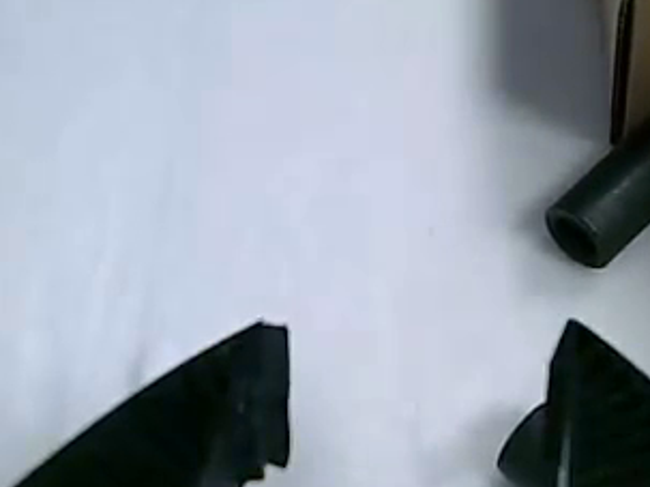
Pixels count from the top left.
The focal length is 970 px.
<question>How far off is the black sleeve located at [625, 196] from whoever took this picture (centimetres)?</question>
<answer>20.9 cm.</answer>
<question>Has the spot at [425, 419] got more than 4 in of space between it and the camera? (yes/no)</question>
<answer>Yes.</answer>
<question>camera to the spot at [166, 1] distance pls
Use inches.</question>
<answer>11.9 in.</answer>
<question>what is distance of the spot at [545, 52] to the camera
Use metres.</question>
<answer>0.259 m.</answer>
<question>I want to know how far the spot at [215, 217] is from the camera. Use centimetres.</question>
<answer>24.8 cm.</answer>
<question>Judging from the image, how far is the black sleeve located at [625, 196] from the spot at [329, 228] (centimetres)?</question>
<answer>7.1 cm.</answer>
